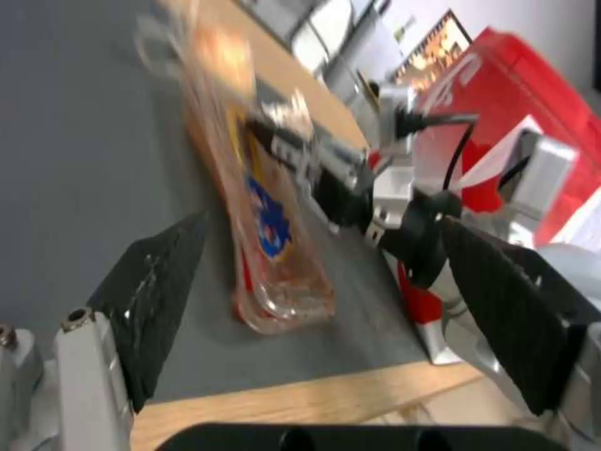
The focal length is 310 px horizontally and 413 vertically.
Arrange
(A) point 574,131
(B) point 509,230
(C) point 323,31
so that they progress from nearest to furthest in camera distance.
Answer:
(B) point 509,230, (A) point 574,131, (C) point 323,31

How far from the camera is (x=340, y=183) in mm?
229

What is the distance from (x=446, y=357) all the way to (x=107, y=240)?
456mm

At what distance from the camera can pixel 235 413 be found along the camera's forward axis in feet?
0.596

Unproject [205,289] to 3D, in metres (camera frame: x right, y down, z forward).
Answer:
(-0.065, 0.033, 0.207)

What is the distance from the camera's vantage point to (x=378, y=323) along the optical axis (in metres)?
0.390

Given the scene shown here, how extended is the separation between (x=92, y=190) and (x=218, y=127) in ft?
0.337

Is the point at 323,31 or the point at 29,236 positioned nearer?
the point at 29,236

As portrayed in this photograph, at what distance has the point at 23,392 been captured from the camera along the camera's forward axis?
0.065 meters

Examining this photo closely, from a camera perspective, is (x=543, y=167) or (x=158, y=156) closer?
(x=543, y=167)

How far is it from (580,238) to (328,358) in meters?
0.311

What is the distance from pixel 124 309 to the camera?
0.072 m

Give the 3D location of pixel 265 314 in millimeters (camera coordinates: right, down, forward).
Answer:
(-24, 45, 207)

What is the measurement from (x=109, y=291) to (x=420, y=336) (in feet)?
1.578

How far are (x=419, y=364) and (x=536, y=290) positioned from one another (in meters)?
0.395

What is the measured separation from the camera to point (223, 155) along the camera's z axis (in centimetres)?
24.0

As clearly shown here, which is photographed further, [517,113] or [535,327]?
[517,113]

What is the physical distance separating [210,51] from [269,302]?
22.1 cm

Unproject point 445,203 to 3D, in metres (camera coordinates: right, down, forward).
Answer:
(0.110, -0.013, 0.231)

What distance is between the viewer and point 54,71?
0.197 metres

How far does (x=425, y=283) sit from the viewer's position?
0.788 feet

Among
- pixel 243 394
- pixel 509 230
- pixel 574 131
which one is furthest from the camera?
pixel 574 131

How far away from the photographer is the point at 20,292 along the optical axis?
0.429 feet
